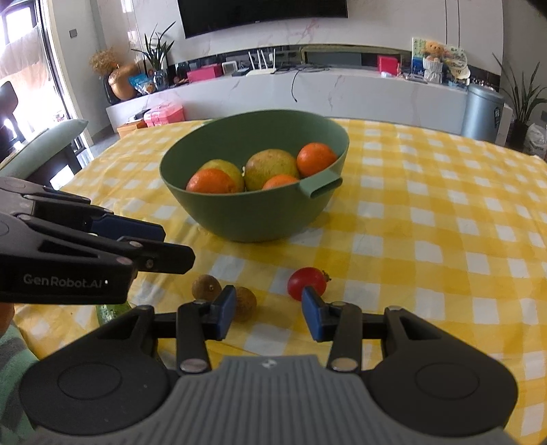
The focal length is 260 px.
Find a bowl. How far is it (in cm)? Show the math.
Position in the image: (253, 215)
Endpoints: (169, 190), (344, 163)
Size in the image = √((344 - 169)² + (190 - 163)²) = 177 px
Physical size ≈ 15.0 cm
Depth = focal length · physical size / size in the image = 260 · 15.0 / 177 = 22.0 cm
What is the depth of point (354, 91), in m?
1.37
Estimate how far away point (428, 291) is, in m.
0.19
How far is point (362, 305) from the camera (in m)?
0.19
